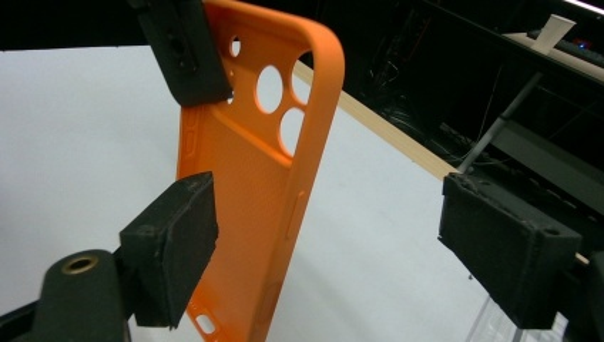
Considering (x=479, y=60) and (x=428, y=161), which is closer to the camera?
(x=428, y=161)

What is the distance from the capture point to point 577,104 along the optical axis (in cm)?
141.8

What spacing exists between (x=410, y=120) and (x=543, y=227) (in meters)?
1.983

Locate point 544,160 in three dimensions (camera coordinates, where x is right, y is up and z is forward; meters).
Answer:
(1.126, 0.046, 1.419)

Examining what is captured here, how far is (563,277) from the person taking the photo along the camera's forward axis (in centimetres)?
6.2

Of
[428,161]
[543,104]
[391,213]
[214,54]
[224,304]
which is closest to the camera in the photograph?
[214,54]

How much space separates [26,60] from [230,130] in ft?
1.323

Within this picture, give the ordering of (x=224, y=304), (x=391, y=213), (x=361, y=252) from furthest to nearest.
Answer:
(x=391, y=213) > (x=361, y=252) > (x=224, y=304)

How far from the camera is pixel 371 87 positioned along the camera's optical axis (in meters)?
1.905

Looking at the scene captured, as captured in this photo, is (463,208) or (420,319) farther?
(420,319)

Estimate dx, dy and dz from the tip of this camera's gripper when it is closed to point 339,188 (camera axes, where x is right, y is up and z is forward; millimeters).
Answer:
(36, -15, 248)

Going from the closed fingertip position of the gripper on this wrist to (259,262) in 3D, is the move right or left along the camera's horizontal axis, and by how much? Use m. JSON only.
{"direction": "left", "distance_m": 0.027}

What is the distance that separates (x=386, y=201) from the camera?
0.366 meters

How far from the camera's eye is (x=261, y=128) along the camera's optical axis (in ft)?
0.396

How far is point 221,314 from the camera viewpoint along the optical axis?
0.539 feet

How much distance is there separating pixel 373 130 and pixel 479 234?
0.463 metres

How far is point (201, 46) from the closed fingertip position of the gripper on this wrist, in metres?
0.071

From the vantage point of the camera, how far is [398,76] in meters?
2.013

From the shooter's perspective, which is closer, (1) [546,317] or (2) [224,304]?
(1) [546,317]

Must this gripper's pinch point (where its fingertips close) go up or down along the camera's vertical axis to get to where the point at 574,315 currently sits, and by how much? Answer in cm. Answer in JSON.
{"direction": "down", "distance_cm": 2.1}

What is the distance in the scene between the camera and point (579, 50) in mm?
1126

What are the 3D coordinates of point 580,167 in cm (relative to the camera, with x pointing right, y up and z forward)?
(123.4, 1.2, 135.7)

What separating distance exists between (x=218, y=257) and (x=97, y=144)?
0.758 feet

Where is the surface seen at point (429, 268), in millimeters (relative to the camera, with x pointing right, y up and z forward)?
(128, -98, 307)

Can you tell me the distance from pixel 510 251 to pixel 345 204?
275 millimetres

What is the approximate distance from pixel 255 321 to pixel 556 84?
1.790 meters

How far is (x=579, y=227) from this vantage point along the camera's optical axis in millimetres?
1548
